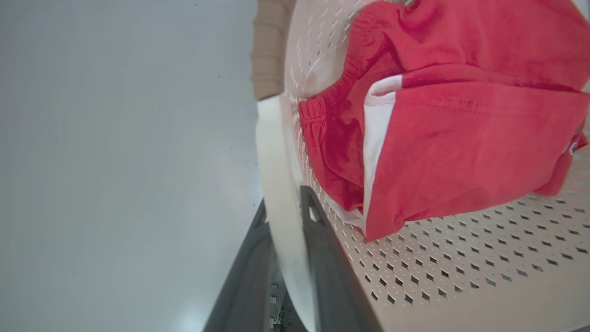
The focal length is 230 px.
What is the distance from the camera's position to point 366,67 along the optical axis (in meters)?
0.145

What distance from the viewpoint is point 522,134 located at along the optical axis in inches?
5.14

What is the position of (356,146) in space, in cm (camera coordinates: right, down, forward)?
(4.3, -1.0, 15.8)

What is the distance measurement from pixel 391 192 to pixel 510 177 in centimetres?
7.5

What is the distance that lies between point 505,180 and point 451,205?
0.035m

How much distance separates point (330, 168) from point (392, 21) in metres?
0.099

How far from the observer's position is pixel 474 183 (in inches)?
5.41

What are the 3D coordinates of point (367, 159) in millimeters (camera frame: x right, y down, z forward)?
(46, -1, 145)

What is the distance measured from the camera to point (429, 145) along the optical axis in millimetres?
135

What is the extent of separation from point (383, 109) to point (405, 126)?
0.054 ft

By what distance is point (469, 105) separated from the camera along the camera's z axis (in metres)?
0.126

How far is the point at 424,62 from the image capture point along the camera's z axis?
5.10 inches

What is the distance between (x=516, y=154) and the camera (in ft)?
0.440

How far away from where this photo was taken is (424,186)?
0.145m
